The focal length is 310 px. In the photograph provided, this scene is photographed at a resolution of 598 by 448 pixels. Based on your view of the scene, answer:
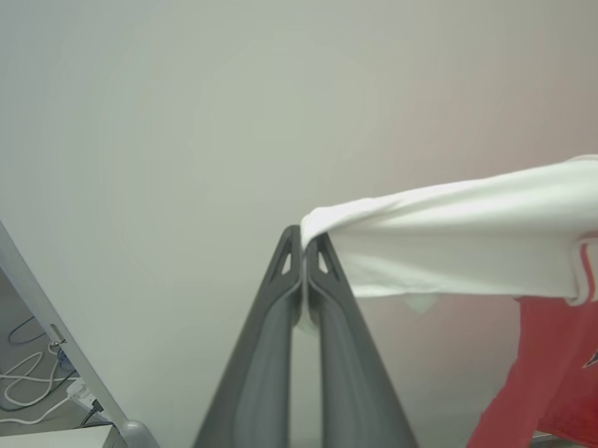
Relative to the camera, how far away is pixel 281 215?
0.299 m

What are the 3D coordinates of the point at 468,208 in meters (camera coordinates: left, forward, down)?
(-0.060, 0.108, -0.006)

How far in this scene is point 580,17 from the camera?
223 millimetres

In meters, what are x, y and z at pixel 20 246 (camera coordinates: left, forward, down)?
(0.310, 0.321, 0.026)

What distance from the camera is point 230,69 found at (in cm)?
24.2

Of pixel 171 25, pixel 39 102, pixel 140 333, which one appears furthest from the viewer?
pixel 140 333

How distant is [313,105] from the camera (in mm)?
254

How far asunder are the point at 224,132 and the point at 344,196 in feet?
0.409

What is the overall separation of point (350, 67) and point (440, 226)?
0.185 metres

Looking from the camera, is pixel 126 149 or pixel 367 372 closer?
pixel 367 372

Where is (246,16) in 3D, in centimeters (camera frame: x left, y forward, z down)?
(4.0, 22.6, -16.1)

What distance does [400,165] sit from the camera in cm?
27.6

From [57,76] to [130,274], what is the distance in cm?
20.5

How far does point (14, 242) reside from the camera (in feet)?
1.025

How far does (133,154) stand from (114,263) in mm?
131

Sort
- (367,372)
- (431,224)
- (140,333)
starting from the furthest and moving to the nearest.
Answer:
(140,333) > (431,224) > (367,372)

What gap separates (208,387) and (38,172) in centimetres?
33.1

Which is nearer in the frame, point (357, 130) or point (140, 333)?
point (357, 130)

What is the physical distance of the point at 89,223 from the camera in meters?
0.307

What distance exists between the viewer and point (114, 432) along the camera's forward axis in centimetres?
55.2

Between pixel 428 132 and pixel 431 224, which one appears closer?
pixel 431 224

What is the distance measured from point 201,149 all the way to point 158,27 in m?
0.100

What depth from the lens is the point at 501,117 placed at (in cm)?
25.7
